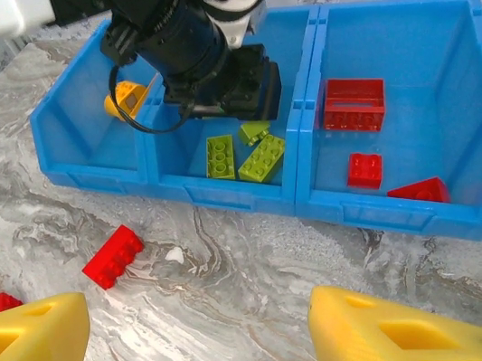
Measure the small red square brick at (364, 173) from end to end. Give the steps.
Actual size ≈ 3.6 cm
Edges: (364, 188), (366, 154)
Size in pixels = √((366 − 364)² + (188 − 154)²) = 34 px
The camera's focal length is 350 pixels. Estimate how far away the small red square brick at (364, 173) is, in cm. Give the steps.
Depth = focal length × actual size / size in pixels = 350 × 3.6 / 34 = 37.1 cm
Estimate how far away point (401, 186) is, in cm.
36.4
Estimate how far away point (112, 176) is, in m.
0.398
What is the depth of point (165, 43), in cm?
23.4
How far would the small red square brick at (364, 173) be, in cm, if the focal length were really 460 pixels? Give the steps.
Depth = focal length × actual size / size in pixels = 460 × 3.6 / 34 = 48.7 cm
